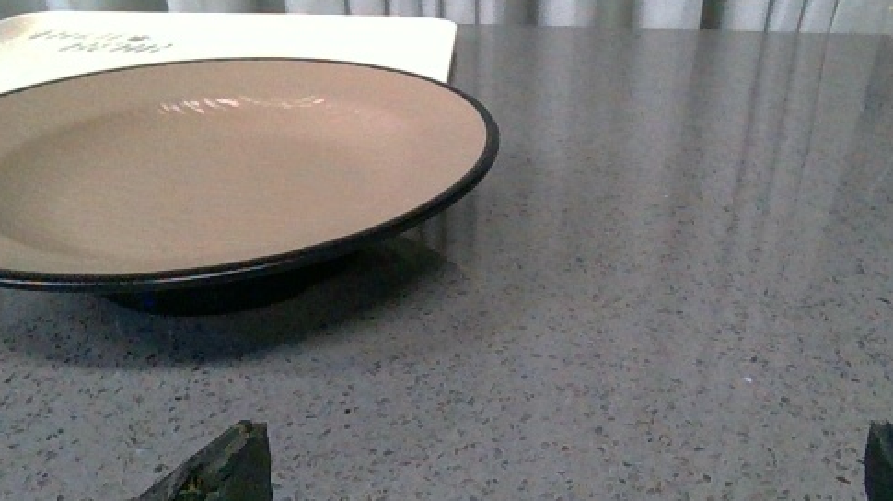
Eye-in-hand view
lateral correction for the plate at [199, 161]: left
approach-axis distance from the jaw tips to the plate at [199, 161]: 9.1 inches
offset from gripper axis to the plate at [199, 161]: 5.4 inches left, 1.8 inches down
